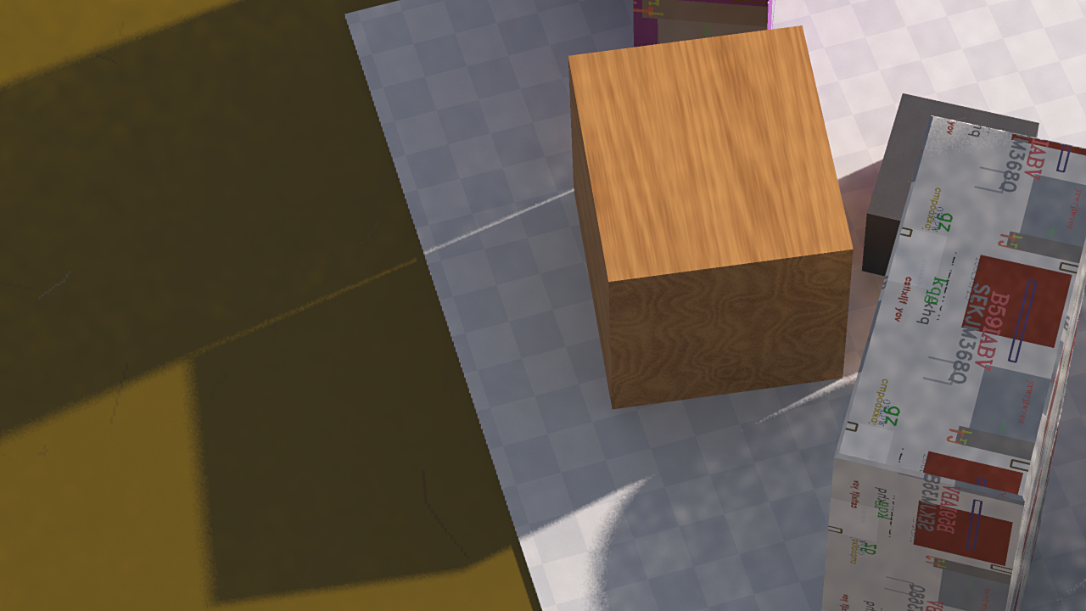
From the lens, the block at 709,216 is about 34.3 inches away.
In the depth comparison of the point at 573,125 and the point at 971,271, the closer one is the point at 971,271.
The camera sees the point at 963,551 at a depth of 28.5 inches.
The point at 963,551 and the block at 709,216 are 6.8 inches apart.
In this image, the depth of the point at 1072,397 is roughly 35.9 inches.
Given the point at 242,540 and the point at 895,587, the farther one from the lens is the point at 242,540.
